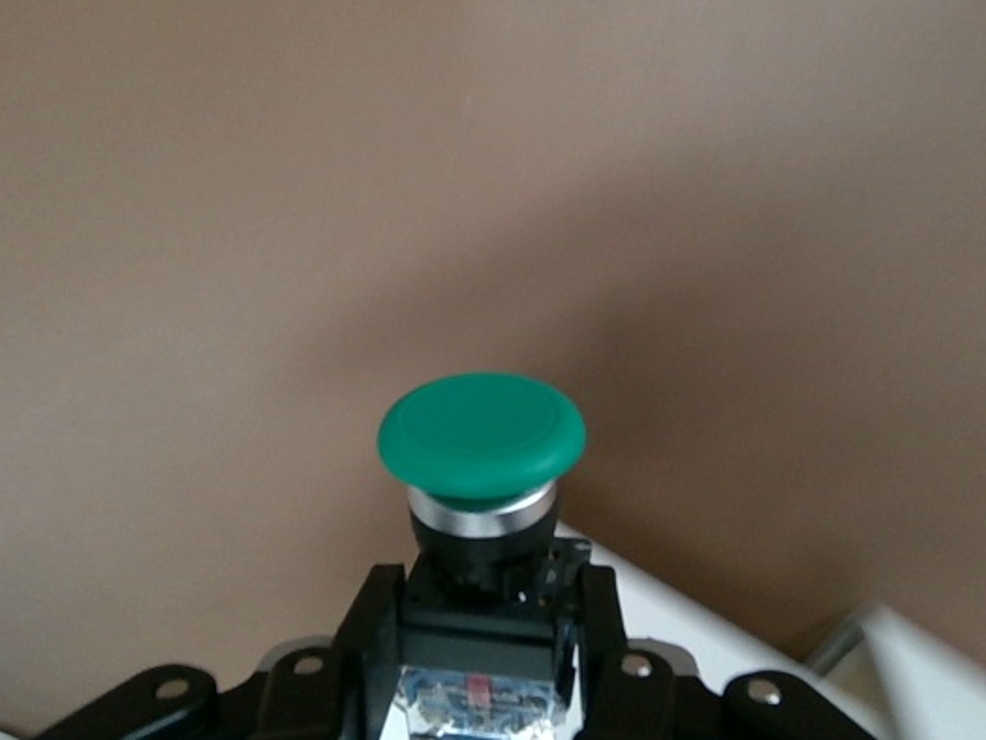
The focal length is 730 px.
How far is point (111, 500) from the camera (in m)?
0.46
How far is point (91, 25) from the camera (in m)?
0.37
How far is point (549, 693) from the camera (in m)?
0.14
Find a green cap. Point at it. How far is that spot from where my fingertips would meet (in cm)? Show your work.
Where the fingertips would meet: pixel (495, 611), depth ≈ 16.4 cm
Green cap: pixel (477, 438), depth ≈ 13.0 cm
Ahead = object depth - fingertip depth = 13.0 - 16.4 = -3.4 cm
Right of the fingertips ≈ -0.1 cm
Down from the fingertips ≈ -4.3 cm
Straight-line distance = √(ahead² + right² + down²) = √((-3.4)² + (-0.1)² + (-4.3)²) = 5.5 cm
